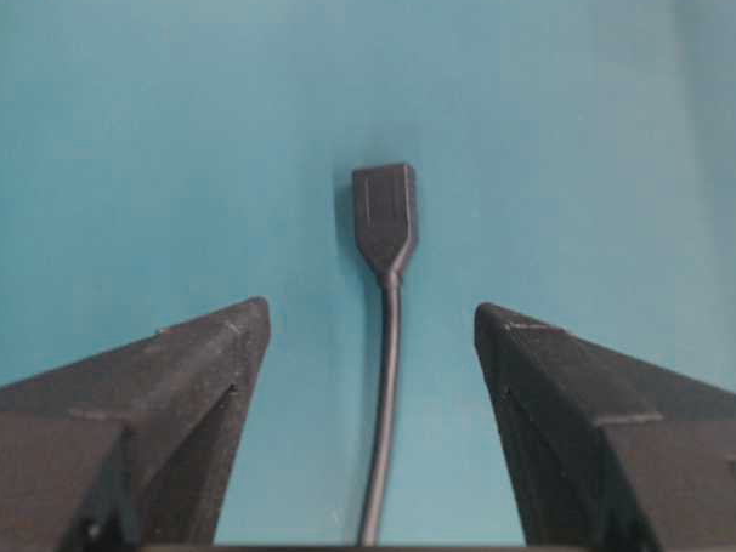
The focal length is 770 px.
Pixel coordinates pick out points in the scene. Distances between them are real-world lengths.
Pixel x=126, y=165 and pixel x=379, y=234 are 9.5 cm apart.
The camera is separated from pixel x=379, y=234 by 24.3 cm.
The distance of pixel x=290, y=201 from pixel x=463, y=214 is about 5.8 cm.
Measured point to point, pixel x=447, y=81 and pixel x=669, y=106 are 7.1 cm apart.
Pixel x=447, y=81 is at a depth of 25.7 cm.
